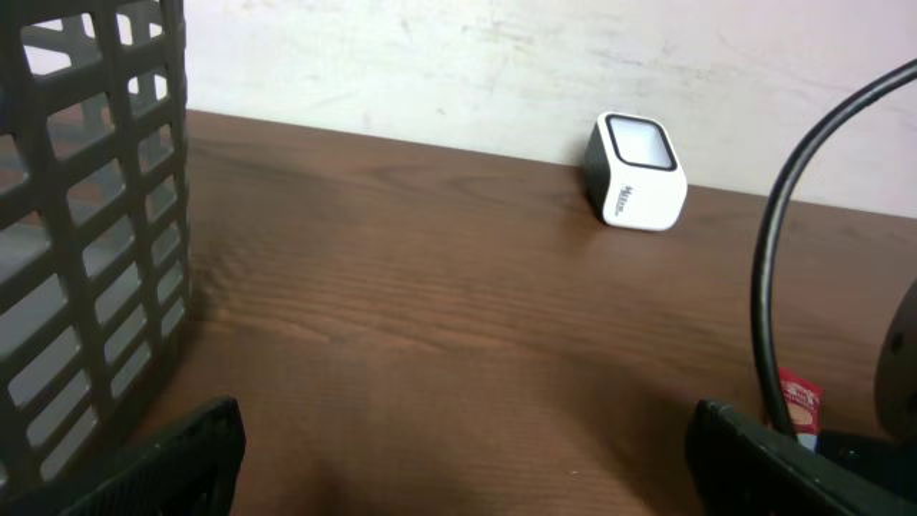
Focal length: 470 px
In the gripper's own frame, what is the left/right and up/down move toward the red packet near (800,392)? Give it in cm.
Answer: It's 25.0 centimetres right and 16.6 centimetres down in the gripper's frame.
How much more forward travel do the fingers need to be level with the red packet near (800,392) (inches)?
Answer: Something like 7.6 inches.
